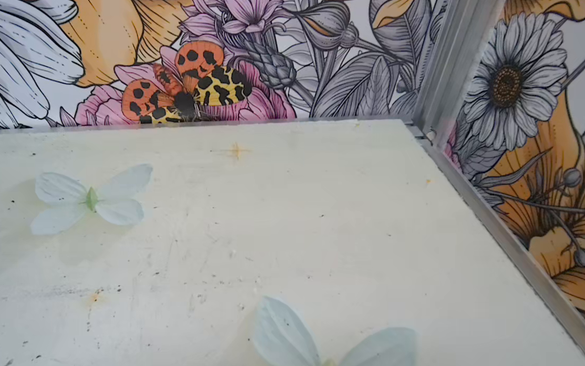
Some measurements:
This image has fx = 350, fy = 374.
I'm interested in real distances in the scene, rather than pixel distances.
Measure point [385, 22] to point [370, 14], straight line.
Around 0.8 inches.
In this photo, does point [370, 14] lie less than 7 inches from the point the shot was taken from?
No.
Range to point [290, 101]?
Around 18.2 inches.
